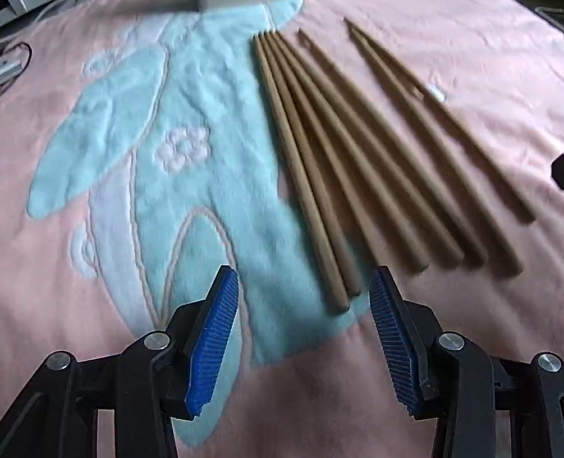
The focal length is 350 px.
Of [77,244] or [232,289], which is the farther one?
[77,244]

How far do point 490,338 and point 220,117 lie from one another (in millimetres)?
199

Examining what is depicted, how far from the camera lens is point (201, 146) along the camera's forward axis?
0.665 ft

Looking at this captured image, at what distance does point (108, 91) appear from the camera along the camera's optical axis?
0.814 feet

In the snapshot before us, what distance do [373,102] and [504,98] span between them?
0.107 metres

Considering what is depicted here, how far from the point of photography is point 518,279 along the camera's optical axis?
0.137 metres

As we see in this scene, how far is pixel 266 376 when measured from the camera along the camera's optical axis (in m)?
0.131

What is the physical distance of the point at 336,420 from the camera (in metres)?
0.119

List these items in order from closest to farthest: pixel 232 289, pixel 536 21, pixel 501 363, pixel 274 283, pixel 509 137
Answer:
pixel 501 363 < pixel 232 289 < pixel 274 283 < pixel 509 137 < pixel 536 21

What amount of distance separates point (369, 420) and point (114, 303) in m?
0.124

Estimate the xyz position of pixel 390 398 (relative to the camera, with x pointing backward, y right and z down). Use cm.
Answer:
(-12.0, 4.1, 6.8)

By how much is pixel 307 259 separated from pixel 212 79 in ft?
0.533

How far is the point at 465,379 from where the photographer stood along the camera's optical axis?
0.062m

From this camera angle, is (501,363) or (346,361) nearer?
(501,363)

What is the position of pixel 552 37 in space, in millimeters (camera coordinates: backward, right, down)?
(-261, 313, -212)

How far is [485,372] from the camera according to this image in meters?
0.063

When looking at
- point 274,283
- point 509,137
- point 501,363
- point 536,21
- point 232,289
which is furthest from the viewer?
point 536,21

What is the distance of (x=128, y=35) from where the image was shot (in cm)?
31.0

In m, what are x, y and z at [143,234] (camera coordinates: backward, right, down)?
(-0.173, -0.073, 0.004)

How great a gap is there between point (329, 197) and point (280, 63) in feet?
0.413

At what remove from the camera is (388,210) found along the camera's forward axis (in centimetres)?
16.4

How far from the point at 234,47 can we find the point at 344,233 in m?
0.198

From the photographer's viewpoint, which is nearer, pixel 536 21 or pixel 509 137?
pixel 509 137
